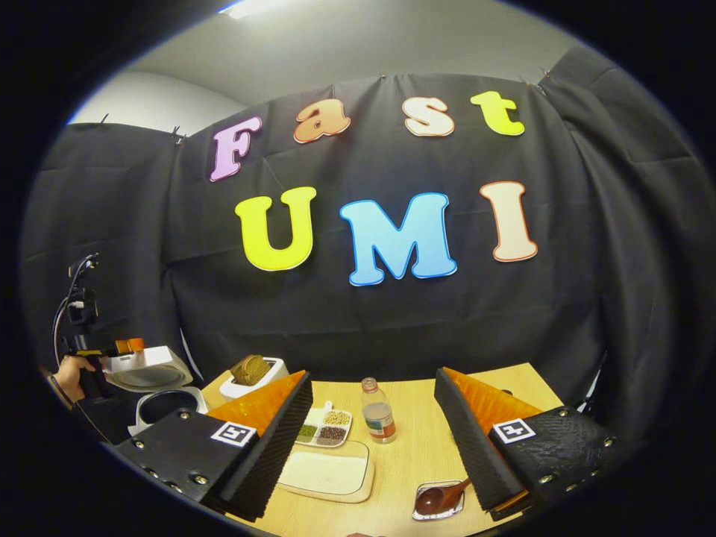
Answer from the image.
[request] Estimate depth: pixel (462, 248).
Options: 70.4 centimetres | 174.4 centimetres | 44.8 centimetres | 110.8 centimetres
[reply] 70.4 centimetres
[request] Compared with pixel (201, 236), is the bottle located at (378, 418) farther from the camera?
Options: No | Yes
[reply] No
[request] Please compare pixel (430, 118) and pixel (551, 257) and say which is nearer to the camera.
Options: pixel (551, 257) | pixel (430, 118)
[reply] pixel (551, 257)
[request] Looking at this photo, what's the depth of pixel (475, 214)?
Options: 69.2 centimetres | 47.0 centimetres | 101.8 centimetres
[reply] 69.2 centimetres
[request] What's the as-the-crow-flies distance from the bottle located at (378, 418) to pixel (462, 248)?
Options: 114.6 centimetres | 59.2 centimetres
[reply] 59.2 centimetres
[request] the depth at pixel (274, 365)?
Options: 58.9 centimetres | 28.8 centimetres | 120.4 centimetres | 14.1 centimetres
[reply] 58.9 centimetres
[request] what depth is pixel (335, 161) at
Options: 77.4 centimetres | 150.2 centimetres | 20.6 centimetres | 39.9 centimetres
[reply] 77.4 centimetres
